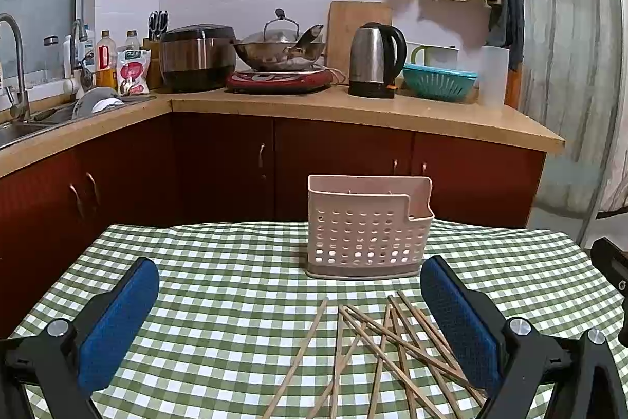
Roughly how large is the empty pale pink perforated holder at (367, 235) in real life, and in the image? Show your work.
Physical size ≈ 15.8 cm
Opposite edges: (369, 279), (370, 176)
Size in the image = √((370 - 369)² + (279 - 176)²) = 103 px
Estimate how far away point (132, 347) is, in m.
0.31
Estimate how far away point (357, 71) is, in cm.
92.5
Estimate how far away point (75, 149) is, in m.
0.62
